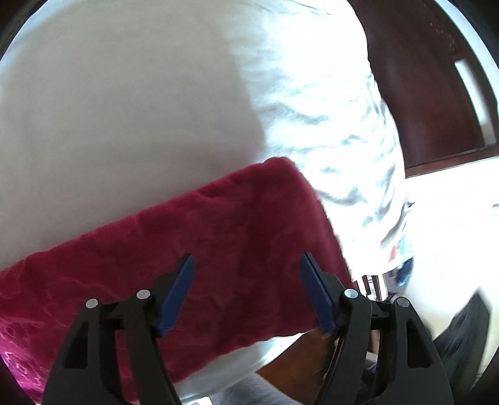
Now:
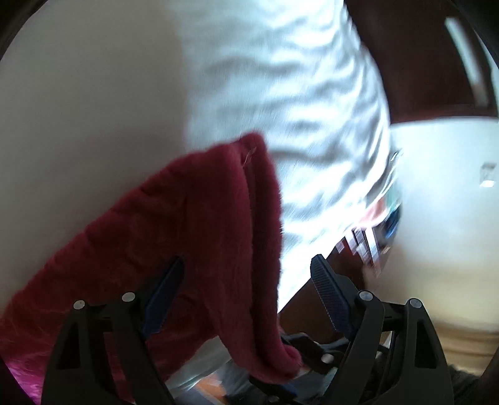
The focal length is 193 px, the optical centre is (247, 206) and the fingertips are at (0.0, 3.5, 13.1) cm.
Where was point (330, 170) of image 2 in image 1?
[351, 211]
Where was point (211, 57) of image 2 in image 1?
[261, 100]
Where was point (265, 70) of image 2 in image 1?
[302, 118]
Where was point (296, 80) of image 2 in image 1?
[325, 130]
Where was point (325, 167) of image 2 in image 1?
[347, 208]
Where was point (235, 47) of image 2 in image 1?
[280, 94]
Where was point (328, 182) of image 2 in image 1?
[350, 222]
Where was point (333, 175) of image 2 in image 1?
[354, 216]
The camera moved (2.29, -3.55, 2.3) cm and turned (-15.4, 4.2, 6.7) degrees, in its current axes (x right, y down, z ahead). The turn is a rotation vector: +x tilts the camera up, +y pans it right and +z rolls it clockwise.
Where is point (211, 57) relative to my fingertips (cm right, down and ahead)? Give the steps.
Same point in image 1: (261, 100)
Lens distortion: too large to triangulate
Depth ≈ 16.6 cm
Right of the camera ≈ -4.1 cm
Down from the camera ≈ -16.8 cm
Offset = (right, down, depth) - fingertips = (-4.1, -16.8, 16.6) - (0.0, 3.5, 13.1) = (-4.1, -20.3, 3.5) cm
Between the fingers? no
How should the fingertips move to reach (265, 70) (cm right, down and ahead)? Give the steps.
Same point in image 1: (302, 118)
Lens distortion: too large to triangulate
Depth ≈ 20.4 cm
Right of the camera ≈ 2.4 cm
Down from the camera ≈ -17.7 cm
Offset = (right, down, depth) - fingertips = (2.4, -17.7, 20.4) - (0.0, 3.5, 13.1) = (2.4, -21.2, 7.3) cm
Between the fingers? no
